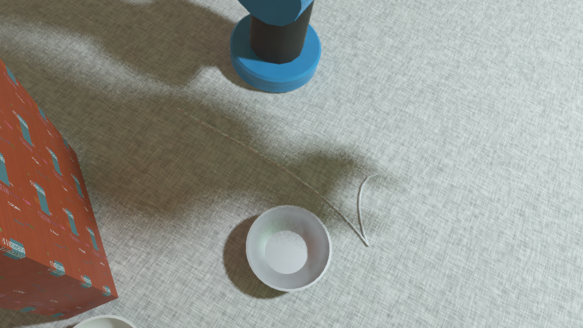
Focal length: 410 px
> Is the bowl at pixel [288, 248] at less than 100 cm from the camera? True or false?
True.
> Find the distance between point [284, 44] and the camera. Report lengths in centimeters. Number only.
57.9
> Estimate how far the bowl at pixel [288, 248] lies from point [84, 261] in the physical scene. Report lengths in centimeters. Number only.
24.2
